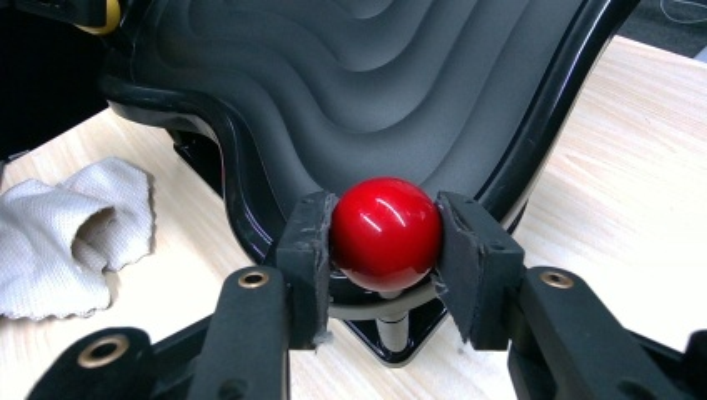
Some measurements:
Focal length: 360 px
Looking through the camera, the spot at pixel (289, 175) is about 0.17 m away.
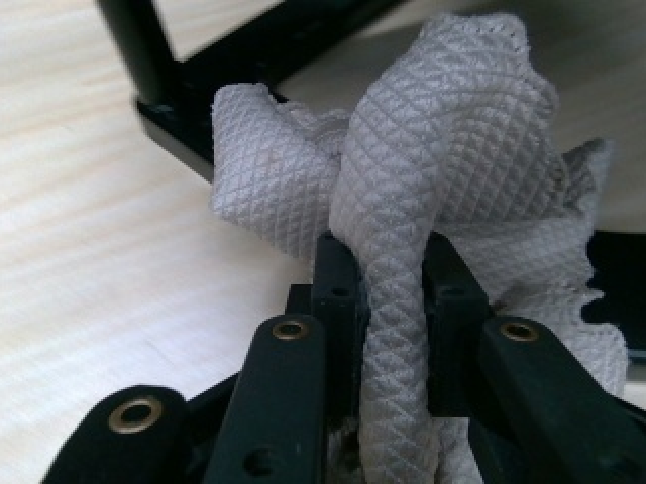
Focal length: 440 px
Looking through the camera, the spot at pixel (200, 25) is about 0.21 m away.
